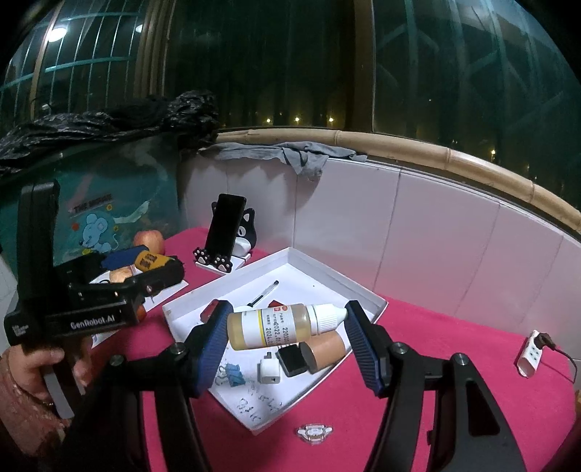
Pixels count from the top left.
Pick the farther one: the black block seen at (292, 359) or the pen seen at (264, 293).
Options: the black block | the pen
the pen
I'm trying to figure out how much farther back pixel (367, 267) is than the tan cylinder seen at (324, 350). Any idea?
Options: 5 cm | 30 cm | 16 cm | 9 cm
16 cm
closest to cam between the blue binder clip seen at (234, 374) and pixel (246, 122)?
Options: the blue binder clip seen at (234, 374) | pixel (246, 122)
the blue binder clip seen at (234, 374)
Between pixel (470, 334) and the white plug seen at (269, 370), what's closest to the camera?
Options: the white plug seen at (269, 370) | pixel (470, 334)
the white plug seen at (269, 370)
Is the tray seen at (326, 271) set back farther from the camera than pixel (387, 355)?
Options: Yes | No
Yes
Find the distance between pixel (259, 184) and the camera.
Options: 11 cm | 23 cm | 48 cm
48 cm
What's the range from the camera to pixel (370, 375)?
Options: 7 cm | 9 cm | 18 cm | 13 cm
7 cm
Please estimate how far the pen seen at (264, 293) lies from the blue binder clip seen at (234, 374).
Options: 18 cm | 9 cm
18 cm
